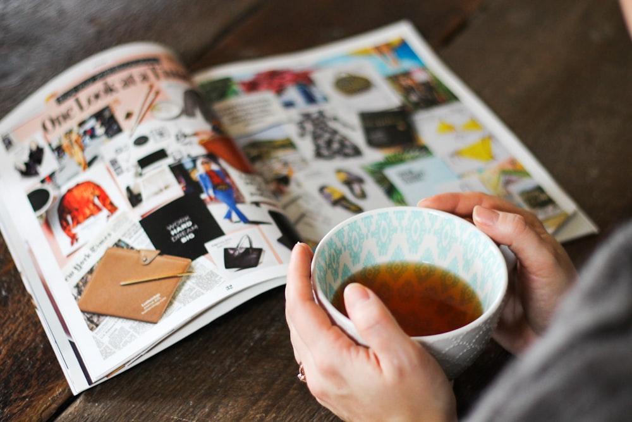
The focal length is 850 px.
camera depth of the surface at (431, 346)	46 cm
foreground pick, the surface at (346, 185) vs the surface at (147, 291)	the surface at (147, 291)
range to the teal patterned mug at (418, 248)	53 cm
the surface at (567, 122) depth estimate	71 cm
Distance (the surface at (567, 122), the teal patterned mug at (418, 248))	25 cm
